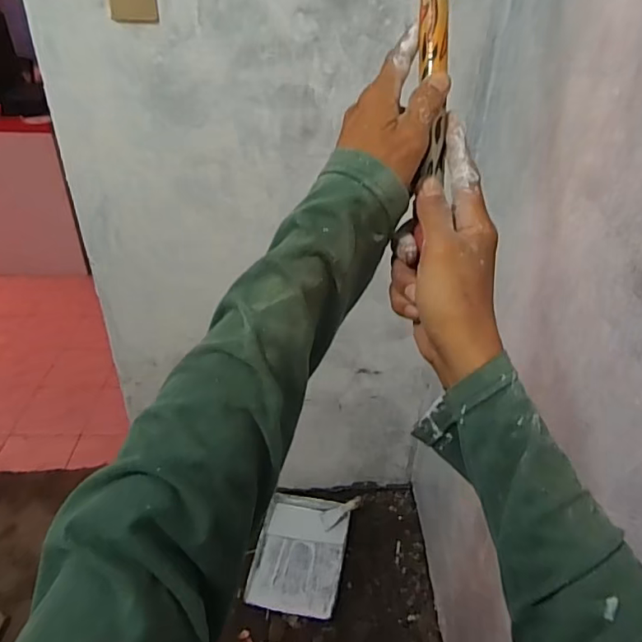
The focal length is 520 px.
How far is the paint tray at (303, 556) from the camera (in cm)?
166.7
